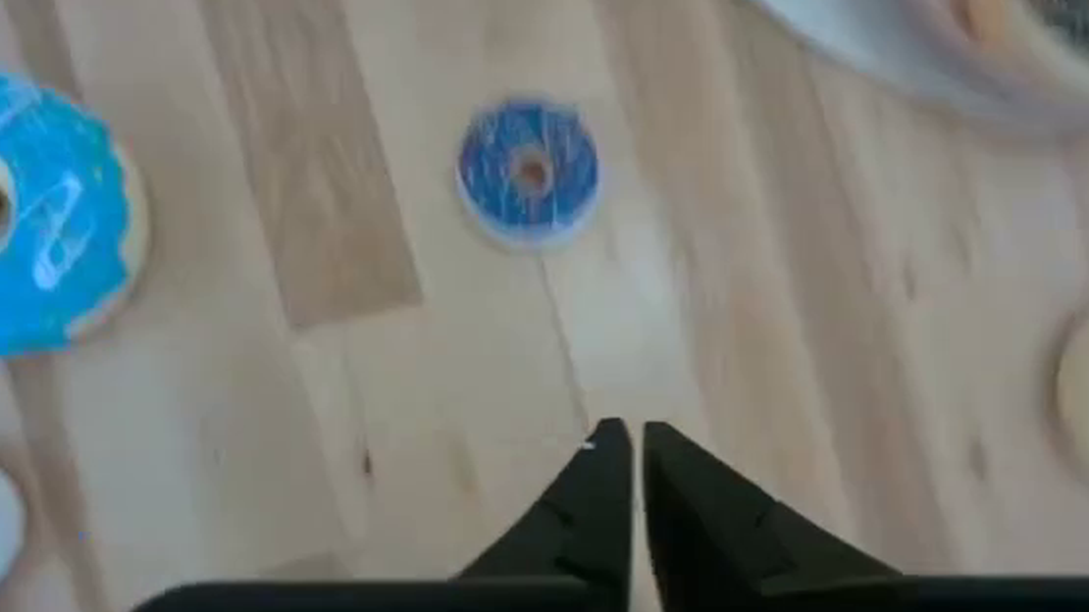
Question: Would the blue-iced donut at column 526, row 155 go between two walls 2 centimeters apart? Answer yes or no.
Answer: No.

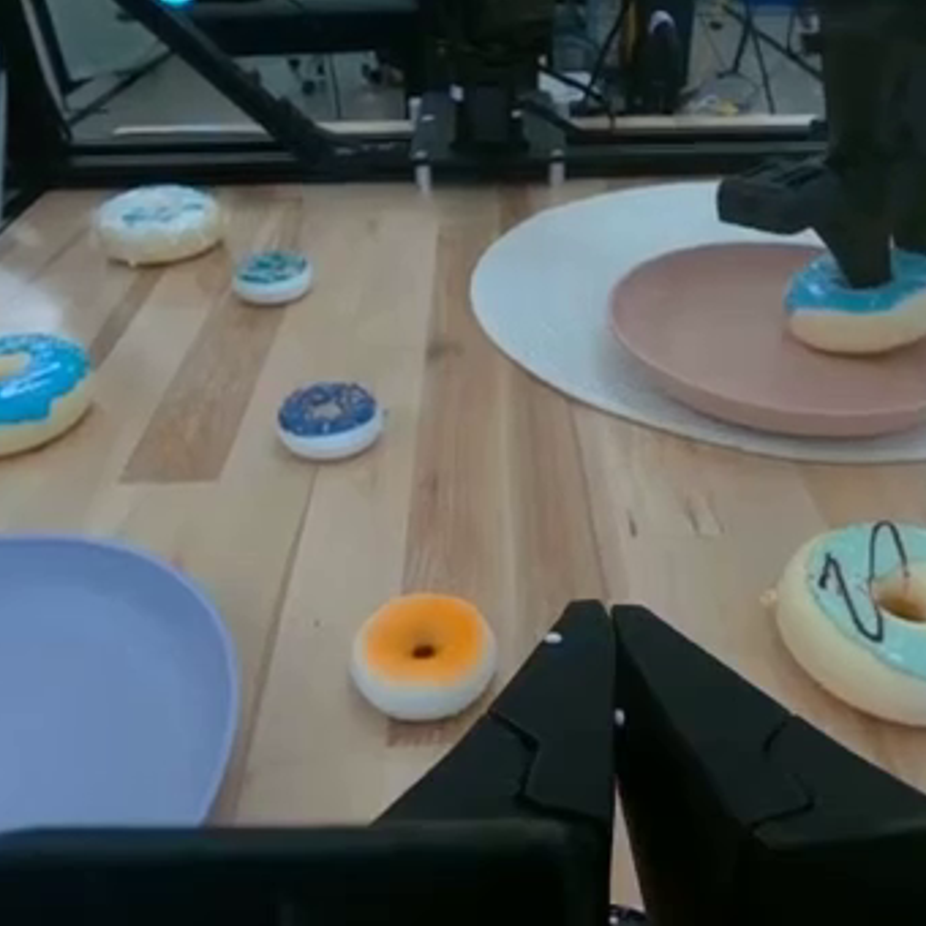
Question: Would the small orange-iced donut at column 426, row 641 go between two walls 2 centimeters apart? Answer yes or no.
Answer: No.

